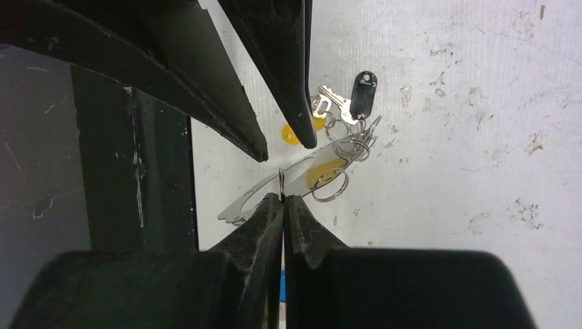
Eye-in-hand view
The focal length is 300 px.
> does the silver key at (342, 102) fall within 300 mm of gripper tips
yes
